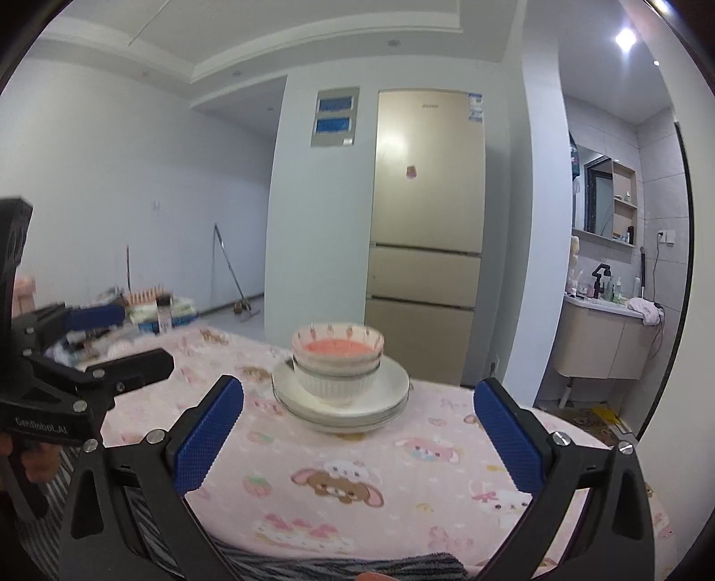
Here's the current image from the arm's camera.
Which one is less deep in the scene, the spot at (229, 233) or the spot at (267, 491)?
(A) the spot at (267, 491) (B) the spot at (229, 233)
(A)
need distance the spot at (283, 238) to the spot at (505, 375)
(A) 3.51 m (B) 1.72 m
(B)
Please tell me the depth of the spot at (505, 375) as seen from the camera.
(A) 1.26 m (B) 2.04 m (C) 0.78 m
(A)
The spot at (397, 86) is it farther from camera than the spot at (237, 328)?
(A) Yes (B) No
(B)
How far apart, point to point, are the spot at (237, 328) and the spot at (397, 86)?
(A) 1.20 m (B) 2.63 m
(B)
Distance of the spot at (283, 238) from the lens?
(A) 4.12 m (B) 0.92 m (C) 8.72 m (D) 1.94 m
(D)
